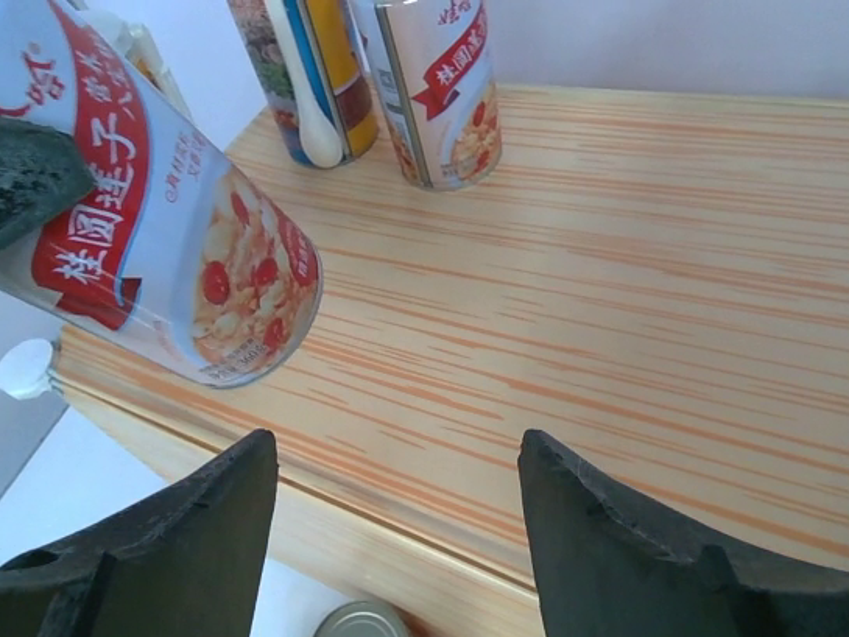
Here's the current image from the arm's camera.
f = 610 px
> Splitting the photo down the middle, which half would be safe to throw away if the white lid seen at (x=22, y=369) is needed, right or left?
Right
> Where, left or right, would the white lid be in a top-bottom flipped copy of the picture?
Left
